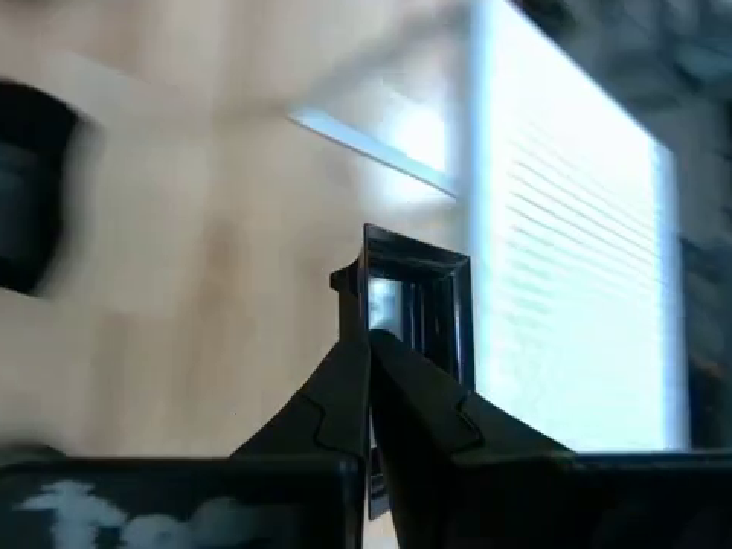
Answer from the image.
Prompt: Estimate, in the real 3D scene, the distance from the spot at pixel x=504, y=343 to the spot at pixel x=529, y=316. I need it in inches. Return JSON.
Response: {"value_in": 1.0}

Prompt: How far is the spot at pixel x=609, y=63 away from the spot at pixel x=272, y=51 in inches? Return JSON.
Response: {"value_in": 127.9}

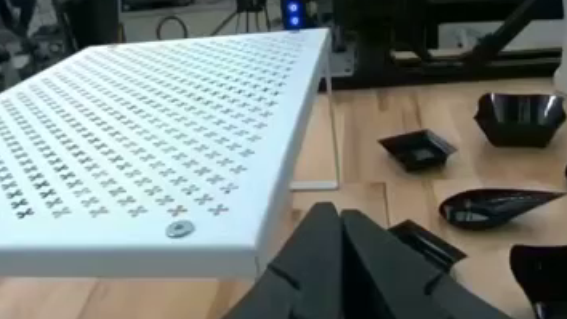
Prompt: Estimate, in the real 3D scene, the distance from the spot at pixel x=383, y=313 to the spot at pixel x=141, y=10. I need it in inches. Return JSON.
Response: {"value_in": 186.2}

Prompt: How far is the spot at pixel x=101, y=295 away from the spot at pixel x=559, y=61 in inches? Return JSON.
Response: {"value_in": 25.8}

